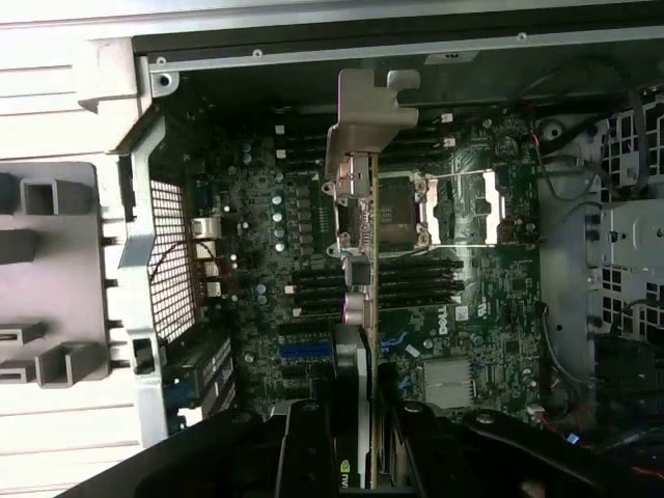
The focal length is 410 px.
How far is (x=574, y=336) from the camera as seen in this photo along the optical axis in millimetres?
393

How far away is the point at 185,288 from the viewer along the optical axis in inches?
12.49

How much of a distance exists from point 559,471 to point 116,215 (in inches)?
15.67

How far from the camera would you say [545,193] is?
37.2 centimetres

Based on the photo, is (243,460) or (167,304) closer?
(243,460)

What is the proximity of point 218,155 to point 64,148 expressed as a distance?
14.9cm

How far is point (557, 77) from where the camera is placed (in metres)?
0.29

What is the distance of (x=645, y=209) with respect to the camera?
289 mm

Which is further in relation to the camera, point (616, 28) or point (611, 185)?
point (611, 185)

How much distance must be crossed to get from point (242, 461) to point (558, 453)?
69 millimetres

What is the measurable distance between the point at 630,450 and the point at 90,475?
0.49 metres

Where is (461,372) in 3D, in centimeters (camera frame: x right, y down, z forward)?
(11.9, 10.9, 37.3)

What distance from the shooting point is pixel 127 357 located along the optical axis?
1.290ft

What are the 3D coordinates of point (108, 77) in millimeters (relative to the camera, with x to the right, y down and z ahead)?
(-115, -91, 208)

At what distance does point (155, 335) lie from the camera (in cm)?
22.1

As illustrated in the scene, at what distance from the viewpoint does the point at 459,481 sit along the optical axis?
7.2cm

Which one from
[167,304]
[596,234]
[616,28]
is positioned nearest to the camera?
[616,28]

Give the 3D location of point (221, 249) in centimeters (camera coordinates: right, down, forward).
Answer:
(-9.5, -0.4, 35.3)

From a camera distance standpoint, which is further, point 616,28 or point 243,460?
point 616,28

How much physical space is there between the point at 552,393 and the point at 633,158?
0.22 meters

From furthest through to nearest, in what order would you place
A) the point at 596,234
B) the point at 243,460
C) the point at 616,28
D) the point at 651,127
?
the point at 596,234
the point at 651,127
the point at 616,28
the point at 243,460

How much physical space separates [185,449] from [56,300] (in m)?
0.37

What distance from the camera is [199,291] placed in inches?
13.64
